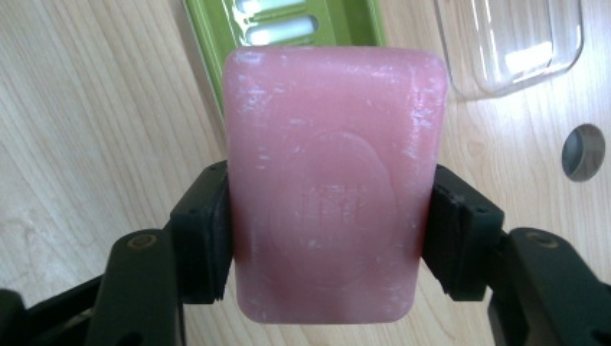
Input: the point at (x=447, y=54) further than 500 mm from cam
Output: No
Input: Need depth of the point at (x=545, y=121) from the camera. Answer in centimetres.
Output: 23.8 cm
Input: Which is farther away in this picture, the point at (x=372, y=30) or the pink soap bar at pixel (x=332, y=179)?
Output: The point at (x=372, y=30)
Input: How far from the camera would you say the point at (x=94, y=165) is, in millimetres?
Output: 166 mm
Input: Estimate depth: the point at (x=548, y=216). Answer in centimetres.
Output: 24.8 cm
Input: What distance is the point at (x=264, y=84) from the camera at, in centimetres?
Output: 6.3 cm
